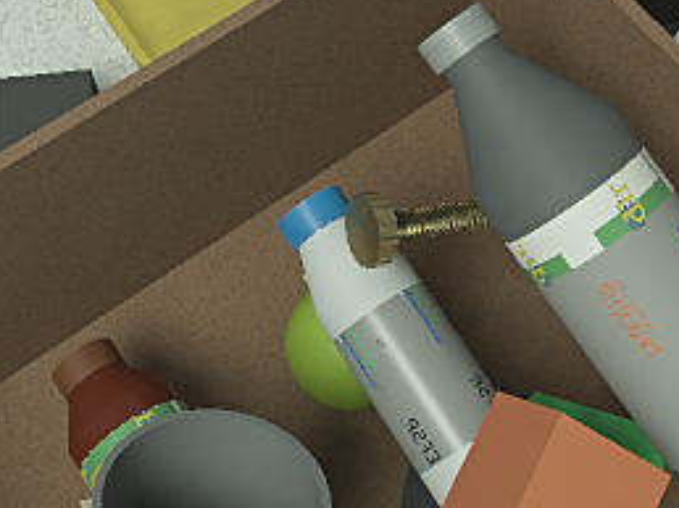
(1) Can you tell me whether the bolt at (385, 225) or the spot at (338, 64) is closer to the camera? Answer in JSON.
Solution: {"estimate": "bolt at (385, 225)"}
(2) The spot at (285, 248) further away than the spot at (35, 240)? Answer in JSON.
Solution: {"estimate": true}
(3) Measure how far the spot at (338, 64) and the bolt at (385, 225) are from each other. In cm, please. A rough figure will do. Answer in JSON.
Solution: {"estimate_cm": 13}
(4) Give me the range from the camera to the spot at (340, 198). In cm, please. A rough figure will do. Answer in JSON.
Solution: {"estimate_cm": 51}
(5) I'd like the distance from the camera to the spot at (411, 304). In cm, please. A rough figure will do. Answer in JSON.
Solution: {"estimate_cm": 49}
(6) Looking at this photo, what's the depth of the spot at (259, 93), in cm? A rough figure will do. Answer in JSON.
Solution: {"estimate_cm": 55}
(7) camera to the spot at (198, 38) distance pls
In cm, please. A rough figure will do. Answer in JSON.
Solution: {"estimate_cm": 49}
(8) How much is the distance from the spot at (285, 248) to the spot at (198, 38), in cm? A rough figure will do. Answer in JSON.
Solution: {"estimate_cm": 17}
